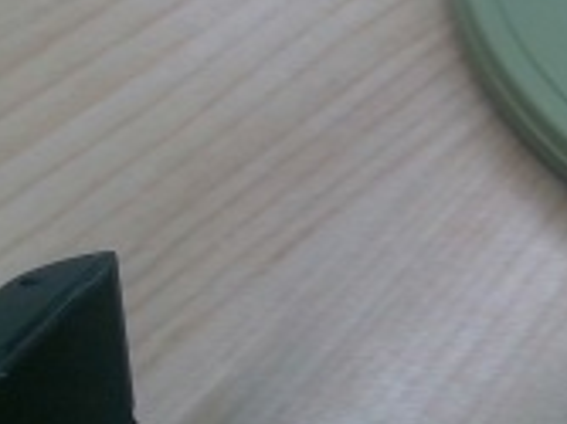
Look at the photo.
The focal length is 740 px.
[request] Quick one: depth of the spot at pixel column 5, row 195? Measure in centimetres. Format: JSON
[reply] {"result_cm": 14.7}
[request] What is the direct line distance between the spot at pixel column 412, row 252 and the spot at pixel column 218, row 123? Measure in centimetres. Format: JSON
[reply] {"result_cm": 4.8}
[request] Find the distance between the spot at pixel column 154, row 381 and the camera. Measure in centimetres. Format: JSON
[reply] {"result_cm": 12.2}
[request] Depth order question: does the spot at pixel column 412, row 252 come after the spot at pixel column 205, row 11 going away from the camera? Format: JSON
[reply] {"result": false}
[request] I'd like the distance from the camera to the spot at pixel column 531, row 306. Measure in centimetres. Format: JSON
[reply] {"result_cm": 11.9}
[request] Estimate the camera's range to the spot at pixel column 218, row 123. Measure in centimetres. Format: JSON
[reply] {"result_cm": 15.0}
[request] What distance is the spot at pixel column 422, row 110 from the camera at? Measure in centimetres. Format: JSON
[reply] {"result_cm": 14.5}
